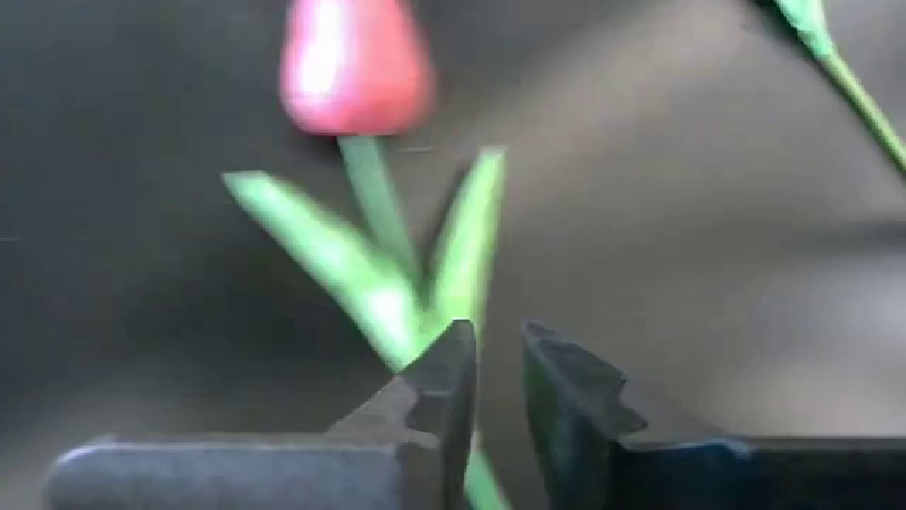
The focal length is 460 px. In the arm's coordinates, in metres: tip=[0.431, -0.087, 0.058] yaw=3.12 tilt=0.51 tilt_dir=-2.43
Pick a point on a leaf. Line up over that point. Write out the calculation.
Leaf: at (360, 276)
Where the gripper would land: (425, 310)
Offset right in the image ~ -0.023 m
Offset up in the image ~ 0.013 m
Image right, in the arm's axes = (cos(yaw), sin(yaw)) = (cos(3.12), sin(3.12)) = (-1.000, 0.022)
Image up, in the arm's axes = (-sin(yaw), cos(yaw)) = (-0.022, -1.000)
Move = offset right * image right + offset up * image up = -0.023 * (-1.000, 0.022) + 0.013 * (-0.022, -1.000) = (0.023, -0.014) m
Target = tip + move = (0.431, -0.087) + (0.023, -0.014) = (0.454, -0.101) m
Length of the move = sqrt(0.023**2 + (-0.014)**2) = 0.027 m
Lined up already (within 0.02 m)? 0.027 >= 0.02, so no
